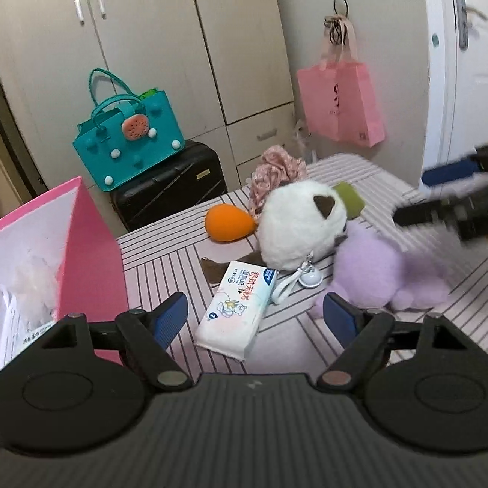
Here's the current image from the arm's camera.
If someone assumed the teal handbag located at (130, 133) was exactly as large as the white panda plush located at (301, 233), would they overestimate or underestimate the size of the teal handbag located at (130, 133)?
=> Underestimate.
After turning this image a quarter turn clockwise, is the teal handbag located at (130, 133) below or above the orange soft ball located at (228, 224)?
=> Above.
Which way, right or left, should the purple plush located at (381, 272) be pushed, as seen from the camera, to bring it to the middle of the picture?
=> Left.
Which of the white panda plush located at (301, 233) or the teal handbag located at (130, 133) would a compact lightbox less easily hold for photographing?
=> The teal handbag.
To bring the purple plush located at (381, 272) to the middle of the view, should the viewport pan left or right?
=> Right.
